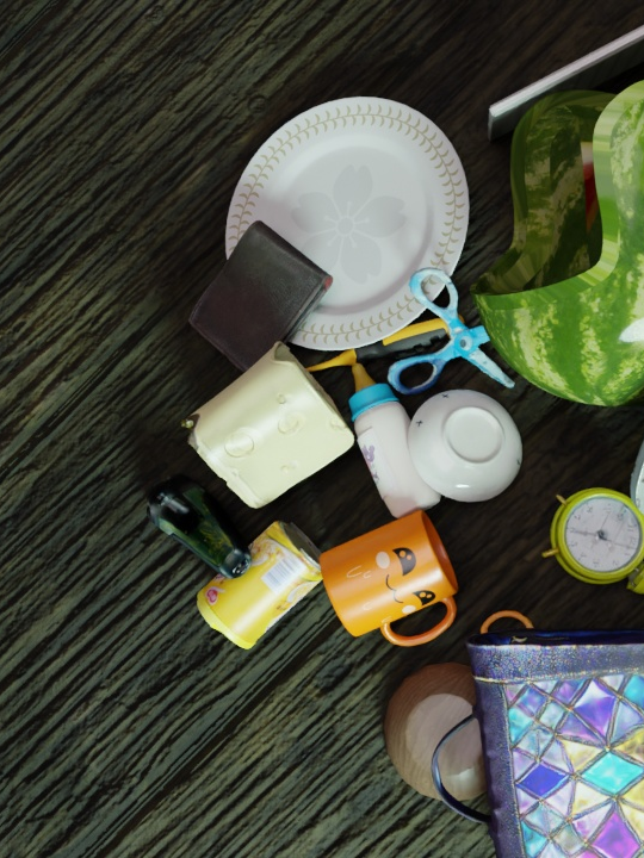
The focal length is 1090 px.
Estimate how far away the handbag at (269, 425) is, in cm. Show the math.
Opposite edges: (217, 476), (322, 388)
Physical size ≈ 12.0 cm
Apparent size = √((322 − 217)² + (476 − 388)²) = 137 px
Depth = focal length × physical size ÷ apparent size = 1090 × 12.0 ÷ 137 = 95.5 cm
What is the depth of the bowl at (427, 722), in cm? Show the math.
Opposite edges: (436, 663), (435, 799)
Physical size ≈ 11.6 cm
Apparent size = √((436 − 435)² + (799 − 663)²) = 136 px
Depth = focal length × physical size ÷ apparent size = 1090 × 11.6 ÷ 136 = 93.0 cm
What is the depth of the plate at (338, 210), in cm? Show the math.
Opposite edges: (344, 97), (342, 350)
Physical size ≈ 23.5 cm
Apparent size = √((344 − 342)² + (350 − 97)²) = 253 px
Depth = focal length × physical size ÷ apparent size = 1090 × 23.5 ÷ 253 = 101.2 cm
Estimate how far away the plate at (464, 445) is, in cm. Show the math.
Opposite edges: (407, 447), (522, 447)
Physical size ≈ 10.0 cm
Apparent size = 522 − 407 = 115 px
Depth = focal length × physical size ÷ apparent size = 1090 × 10.0 ÷ 115 = 94.8 cm
